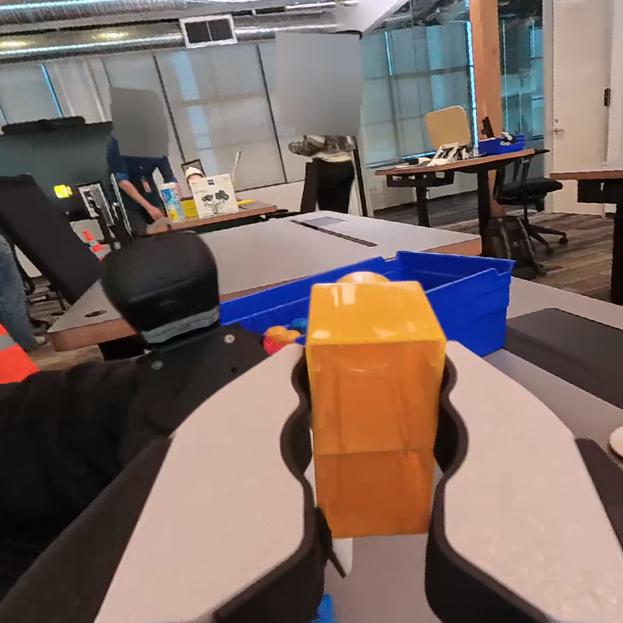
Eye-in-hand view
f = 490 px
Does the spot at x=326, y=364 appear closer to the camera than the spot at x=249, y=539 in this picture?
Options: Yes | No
No
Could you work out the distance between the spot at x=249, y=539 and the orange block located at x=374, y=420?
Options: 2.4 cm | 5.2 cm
5.2 cm
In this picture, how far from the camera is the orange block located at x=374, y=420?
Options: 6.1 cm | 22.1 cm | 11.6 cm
11.6 cm
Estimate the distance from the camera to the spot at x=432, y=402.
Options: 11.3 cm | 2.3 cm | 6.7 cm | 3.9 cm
11.3 cm
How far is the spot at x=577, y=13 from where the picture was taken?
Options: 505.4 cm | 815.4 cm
505.4 cm
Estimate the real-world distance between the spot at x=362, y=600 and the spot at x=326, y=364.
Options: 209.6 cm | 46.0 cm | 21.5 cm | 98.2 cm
21.5 cm
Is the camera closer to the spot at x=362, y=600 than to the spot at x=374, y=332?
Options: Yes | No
No
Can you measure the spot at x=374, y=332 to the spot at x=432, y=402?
2.2 cm
